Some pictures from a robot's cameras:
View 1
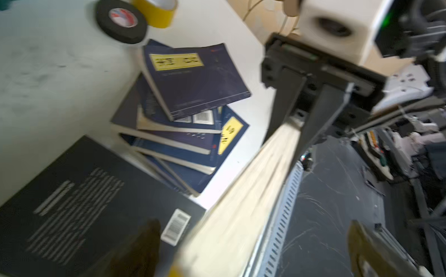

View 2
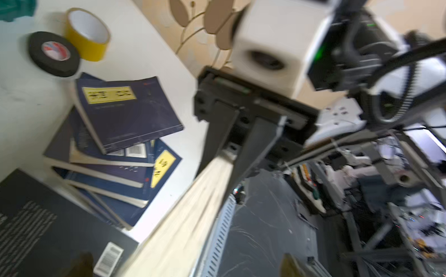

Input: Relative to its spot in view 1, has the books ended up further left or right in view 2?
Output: left
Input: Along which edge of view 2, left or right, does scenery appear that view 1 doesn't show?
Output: right
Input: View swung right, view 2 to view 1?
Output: no
